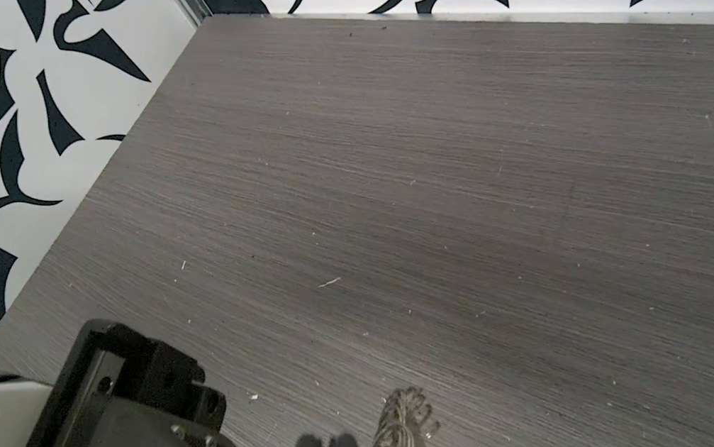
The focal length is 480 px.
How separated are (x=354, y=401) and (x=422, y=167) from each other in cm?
21.7

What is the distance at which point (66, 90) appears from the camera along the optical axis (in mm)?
673

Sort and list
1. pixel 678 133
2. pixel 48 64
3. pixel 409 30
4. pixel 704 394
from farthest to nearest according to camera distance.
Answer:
pixel 48 64, pixel 409 30, pixel 678 133, pixel 704 394

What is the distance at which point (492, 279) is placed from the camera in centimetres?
40.8

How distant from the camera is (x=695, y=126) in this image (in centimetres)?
41.0

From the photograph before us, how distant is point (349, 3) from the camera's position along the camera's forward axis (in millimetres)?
660

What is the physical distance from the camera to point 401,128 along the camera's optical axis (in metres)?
0.515

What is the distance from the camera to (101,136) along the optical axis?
73.4cm

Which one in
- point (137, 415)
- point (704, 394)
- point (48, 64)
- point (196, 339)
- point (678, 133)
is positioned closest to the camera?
point (137, 415)

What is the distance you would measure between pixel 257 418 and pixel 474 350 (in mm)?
194

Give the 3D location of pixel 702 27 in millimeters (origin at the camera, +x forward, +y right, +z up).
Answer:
(449, 315, 170)

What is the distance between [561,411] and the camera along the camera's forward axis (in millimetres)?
351

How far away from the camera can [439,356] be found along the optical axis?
0.395 m

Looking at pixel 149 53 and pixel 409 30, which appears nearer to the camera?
pixel 409 30

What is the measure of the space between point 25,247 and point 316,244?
19.27 inches

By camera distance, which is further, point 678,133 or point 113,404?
point 678,133

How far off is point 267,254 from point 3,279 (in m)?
0.450

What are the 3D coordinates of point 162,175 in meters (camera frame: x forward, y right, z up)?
(0.623, -0.266, 0.061)

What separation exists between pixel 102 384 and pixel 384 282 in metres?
0.297

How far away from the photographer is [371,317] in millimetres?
429

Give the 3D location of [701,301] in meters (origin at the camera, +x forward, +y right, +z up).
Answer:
(0.352, 0.237, -0.050)

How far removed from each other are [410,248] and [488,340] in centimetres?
10.3

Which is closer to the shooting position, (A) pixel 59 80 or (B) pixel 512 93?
(B) pixel 512 93
